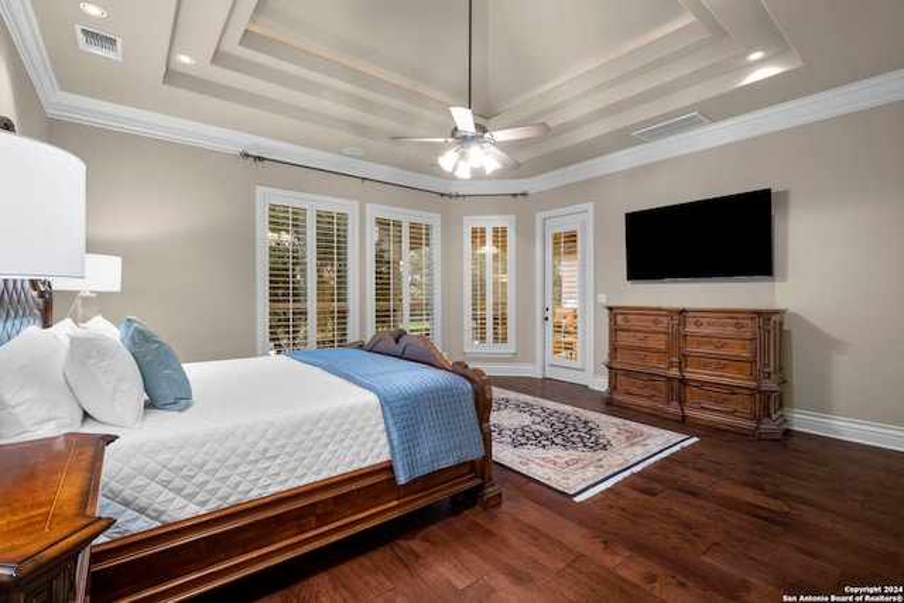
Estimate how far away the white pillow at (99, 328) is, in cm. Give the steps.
Edge pixels: (79, 323), (120, 339)
Actual size ≈ 25.2 cm
Apparent size = √((120 − 79)² + (339 − 323)²) = 44 px
Focal length ≈ 420 px
Depth = focal length × actual size ÷ apparent size = 420 × 25.2 ÷ 44 = 240.5 cm
